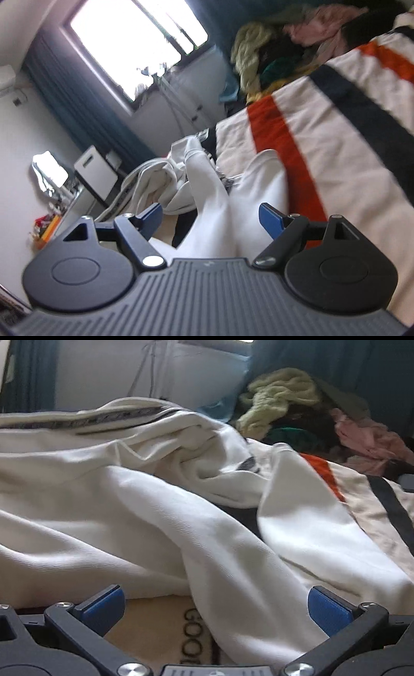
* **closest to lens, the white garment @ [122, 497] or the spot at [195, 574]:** spot at [195, 574]
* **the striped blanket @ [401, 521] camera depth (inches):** 21
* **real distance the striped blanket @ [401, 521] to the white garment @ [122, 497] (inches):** 23
